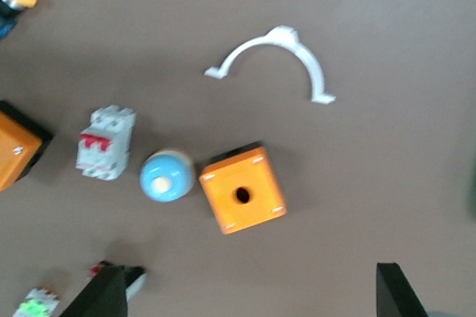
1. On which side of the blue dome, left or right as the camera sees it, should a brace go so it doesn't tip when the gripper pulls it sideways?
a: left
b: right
b
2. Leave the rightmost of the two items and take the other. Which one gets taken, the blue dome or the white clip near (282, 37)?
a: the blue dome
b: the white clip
a
